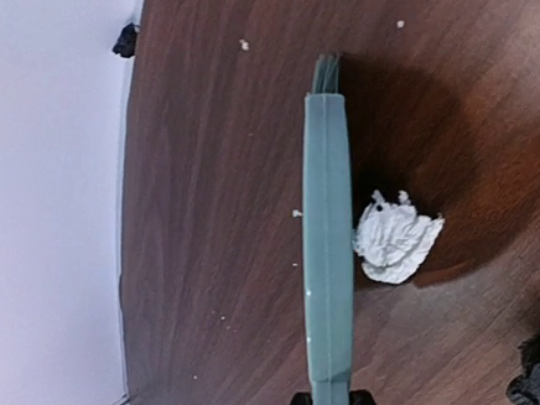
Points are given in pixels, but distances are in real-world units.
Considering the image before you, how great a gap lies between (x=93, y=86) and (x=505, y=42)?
0.944 ft

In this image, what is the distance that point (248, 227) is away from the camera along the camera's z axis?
0.243m

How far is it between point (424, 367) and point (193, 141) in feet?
0.597

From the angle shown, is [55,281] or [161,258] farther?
[55,281]

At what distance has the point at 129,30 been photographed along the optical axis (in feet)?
0.895

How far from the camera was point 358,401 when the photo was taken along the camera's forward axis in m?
0.083

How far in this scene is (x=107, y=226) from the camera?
431mm

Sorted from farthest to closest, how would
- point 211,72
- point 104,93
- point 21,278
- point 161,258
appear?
1. point 21,278
2. point 161,258
3. point 104,93
4. point 211,72

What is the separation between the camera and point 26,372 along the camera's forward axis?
48.9 cm

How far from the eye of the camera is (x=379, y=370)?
0.212 meters

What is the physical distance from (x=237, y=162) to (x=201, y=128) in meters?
0.034

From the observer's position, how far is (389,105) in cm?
15.3

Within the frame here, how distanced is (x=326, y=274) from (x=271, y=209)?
145 mm

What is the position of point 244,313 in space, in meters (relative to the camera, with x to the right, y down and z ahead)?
(-0.019, 0.077, 0.286)

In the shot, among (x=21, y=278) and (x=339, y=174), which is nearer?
(x=339, y=174)

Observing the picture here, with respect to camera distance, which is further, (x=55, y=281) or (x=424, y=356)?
(x=55, y=281)

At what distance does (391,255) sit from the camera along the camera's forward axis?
0.160 metres

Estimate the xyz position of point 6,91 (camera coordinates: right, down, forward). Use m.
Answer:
(-0.185, -0.074, 0.246)

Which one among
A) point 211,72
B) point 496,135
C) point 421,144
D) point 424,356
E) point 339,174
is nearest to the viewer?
point 339,174

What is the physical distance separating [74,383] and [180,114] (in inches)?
22.83

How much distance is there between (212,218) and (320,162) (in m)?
0.187

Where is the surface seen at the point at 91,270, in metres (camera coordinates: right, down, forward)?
(-0.212, 0.080, 0.462)

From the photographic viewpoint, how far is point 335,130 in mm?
94
